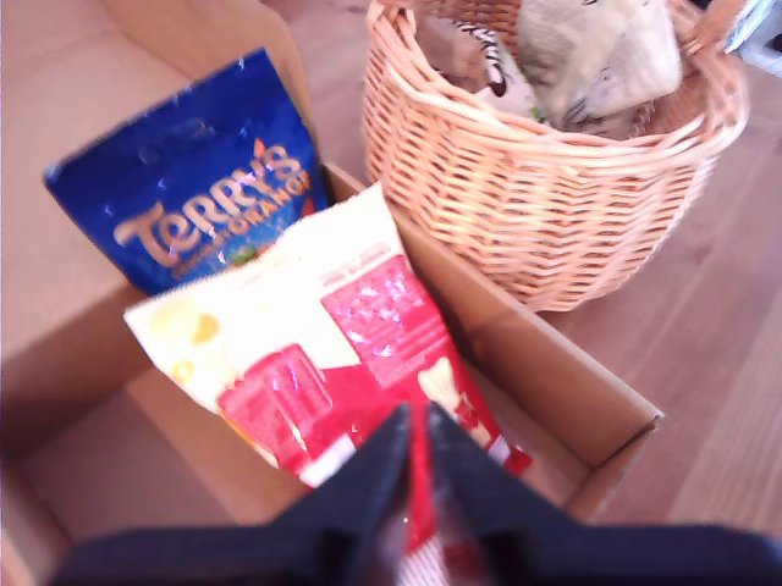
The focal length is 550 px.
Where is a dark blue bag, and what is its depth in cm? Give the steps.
Location: (197, 183)
Opposite edges: (96, 242), (303, 125)
Size in the image = √((303 − 96)² + (242 − 125)²) = 238 px
Real size ≈ 10.5 cm
Distance from the camera = focal length × real size ÷ size in the image = 550 × 10.5 ÷ 238 = 24.3 cm
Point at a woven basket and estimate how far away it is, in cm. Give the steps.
Location: (557, 213)
Opposite edges: (367, 155), (717, 155)
Size in the image = 717 − 367 = 350 px
Real size ≈ 16.6 cm
Distance from the camera = focal length × real size ÷ size in the image = 550 × 16.6 ÷ 350 = 26.1 cm
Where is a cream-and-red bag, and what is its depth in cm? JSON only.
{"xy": [302, 344], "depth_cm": 22.8}
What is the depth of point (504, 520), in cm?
7.9
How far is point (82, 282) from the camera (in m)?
0.24
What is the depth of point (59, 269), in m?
0.24
